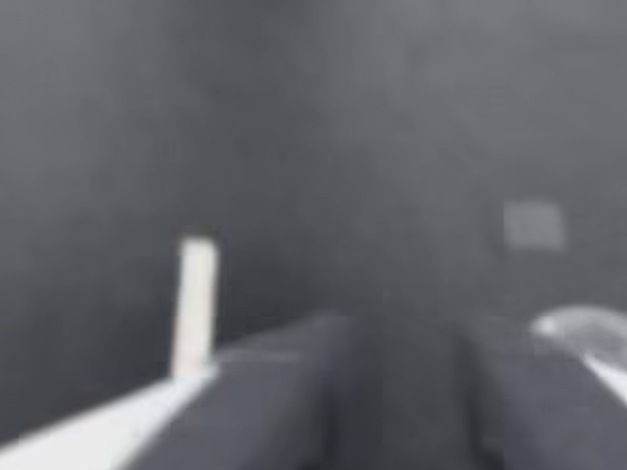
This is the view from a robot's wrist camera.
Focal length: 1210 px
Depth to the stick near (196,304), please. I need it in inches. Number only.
14.0
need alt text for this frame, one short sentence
A blurry view of a pale stick-like object and a small grey patch against a dark grey background.
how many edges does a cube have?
A cube has 12 edges.
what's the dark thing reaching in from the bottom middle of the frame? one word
gripper
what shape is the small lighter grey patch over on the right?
roughly square
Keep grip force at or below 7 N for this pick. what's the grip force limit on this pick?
The grip force limit is 7 N.
